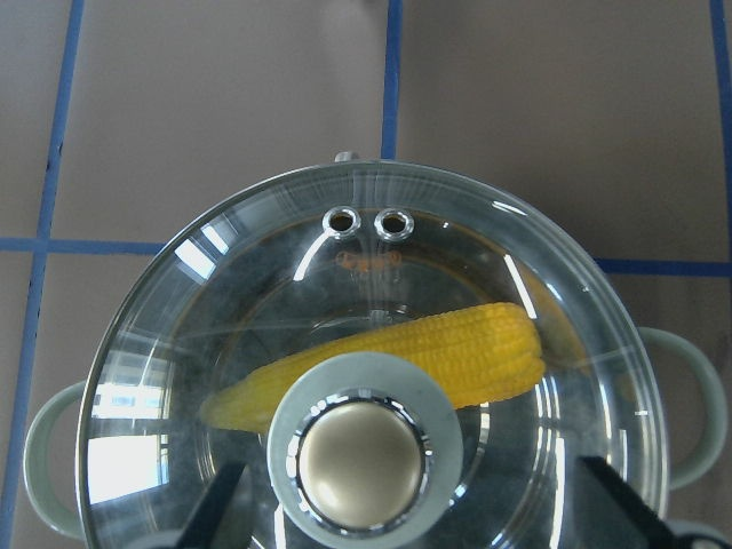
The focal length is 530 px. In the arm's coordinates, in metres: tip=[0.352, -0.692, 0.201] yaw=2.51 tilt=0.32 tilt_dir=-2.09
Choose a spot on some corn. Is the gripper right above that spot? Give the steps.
Corn: at (482, 351)
Going straight down, the gripper lands at: (408, 469)
Offset right in the image ≈ 0.039 m
Offset up in the image ≈ 0.041 m
Image right, in the arm's axes = (cos(yaw), sin(yaw)) = (cos(2.51), sin(2.51)) = (-0.807, 0.590)
Image up, in the arm's axes = (-sin(yaw), cos(yaw)) = (-0.590, -0.807)
Move = offset right * image right + offset up * image up = 0.039 * (-0.807, 0.590) + 0.041 * (-0.590, -0.807) = (-0.056, -0.010) m
New position = tip + move = (0.352, -0.692) + (-0.056, -0.010) = (0.296, -0.702) m
Length of the move = sqrt((-0.056)^2 + (-0.010)^2) = 0.057 m
Lined up (within 0.02 m)? 0.057 >= 0.02, so no
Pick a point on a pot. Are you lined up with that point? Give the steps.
Pot: at (268, 254)
Going straight down, the gripper lands at: (408, 469)
Offset right in the image ≈ -0.065 m
Offset up in the image ≈ 0.090 m
Image right, in the arm's axes = (cos(yaw), sin(yaw)) = (cos(2.51), sin(2.51)) = (-0.807, 0.590)
Image up, in the arm's axes = (-sin(yaw), cos(yaw)) = (-0.590, -0.807)
Move = offset right * image right + offset up * image up = -0.065 * (-0.807, 0.590) + 0.090 * (-0.590, -0.807) = (-0.001, -0.111) m
New position = tip + move = (0.352, -0.692) + (-0.001, -0.111) = (0.351, -0.803) m
Length of the move = sqrt((-0.001)^2 + (-0.111)^2) = 0.111 m
Lined up (within 0.02 m)? 0.111 >= 0.02, so no
